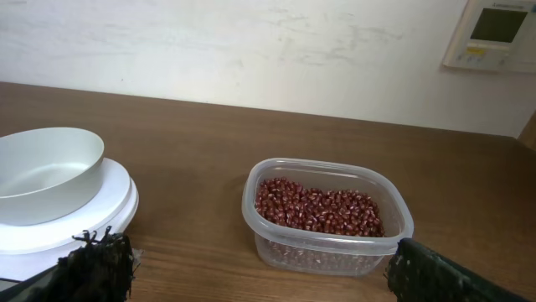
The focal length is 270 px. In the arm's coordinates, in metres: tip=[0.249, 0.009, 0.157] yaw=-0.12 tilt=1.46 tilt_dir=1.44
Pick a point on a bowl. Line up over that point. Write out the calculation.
Bowl: at (51, 156)
Where the gripper would land: below the image
Offset right in the image ≈ -0.243 m
Offset up in the image ≈ 0.200 m
Image right, in the arm's axes = (cos(yaw), sin(yaw)) = (cos(-0.12), sin(-0.12)) = (0.993, -0.120)
Image up, in the arm's axes = (-sin(yaw), cos(yaw)) = (0.120, 0.993)
Move = offset right × image right + offset up × image up = -0.243 × (0.993, -0.120) + 0.200 × (0.120, 0.993) = (-0.217, 0.228) m
New position = tip + move = (0.249, 0.009) + (-0.217, 0.228) = (0.032, 0.237) m
Length of the move = √((-0.217)² + 0.228²) = 0.315 m
Lined up before the move (within 0.02 m)? 0.315 ≥ 0.02, so no
